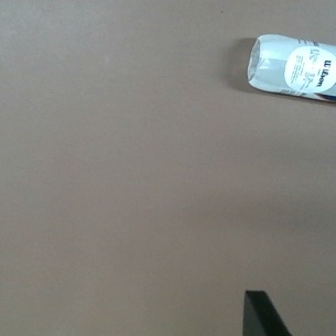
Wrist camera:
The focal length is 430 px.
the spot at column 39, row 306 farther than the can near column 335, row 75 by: 5.8 inches
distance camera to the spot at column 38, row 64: 24.2 inches
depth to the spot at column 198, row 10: 23.8 inches
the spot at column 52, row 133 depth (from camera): 25.2 inches
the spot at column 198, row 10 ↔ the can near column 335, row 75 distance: 8.1 inches
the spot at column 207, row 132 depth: 25.3 inches
